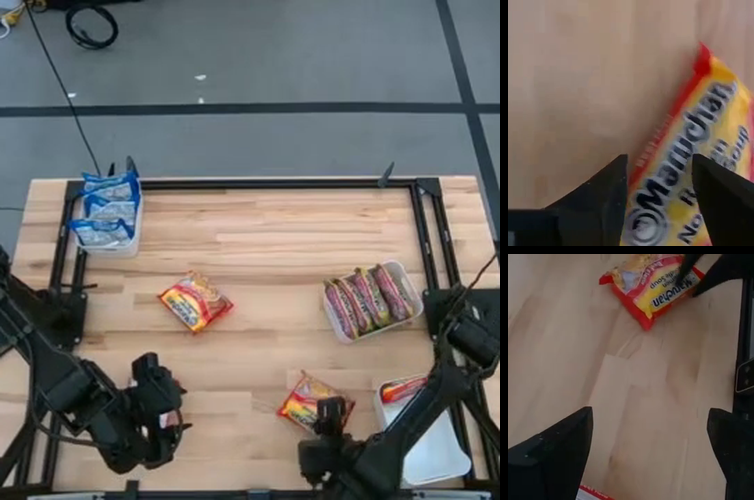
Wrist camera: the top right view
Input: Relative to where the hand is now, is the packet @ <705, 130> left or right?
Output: right
